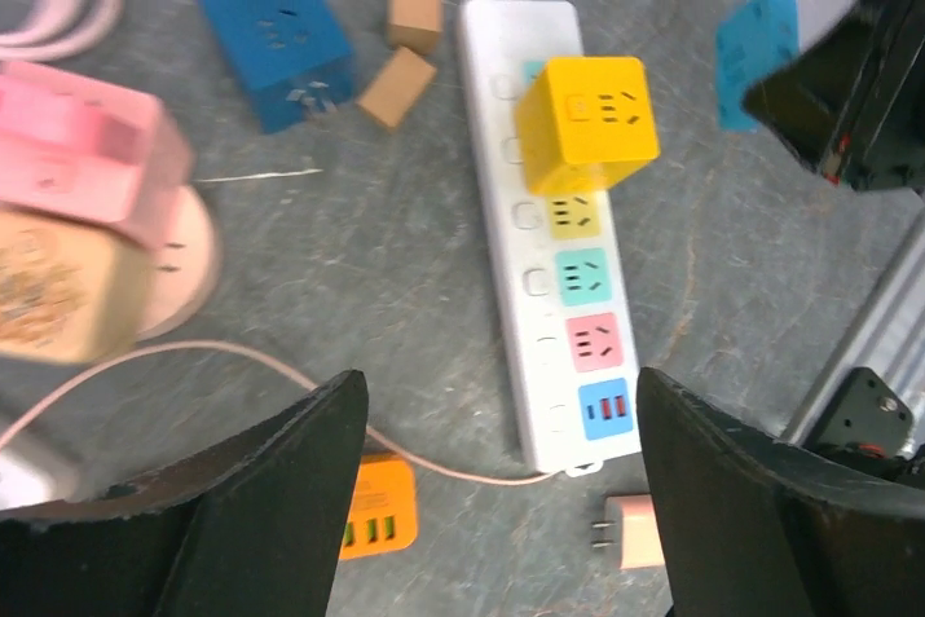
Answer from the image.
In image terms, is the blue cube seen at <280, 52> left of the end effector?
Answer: Yes.
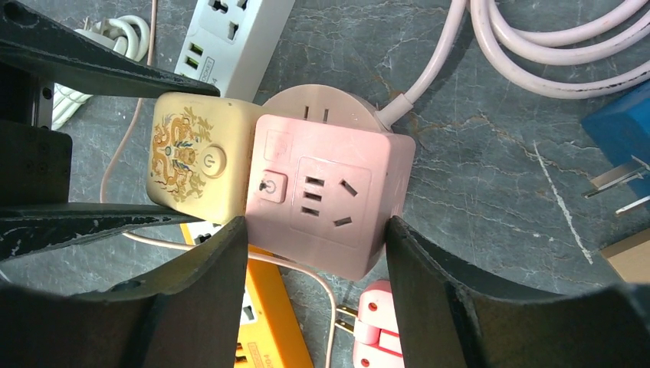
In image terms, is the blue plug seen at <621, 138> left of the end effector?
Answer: No.
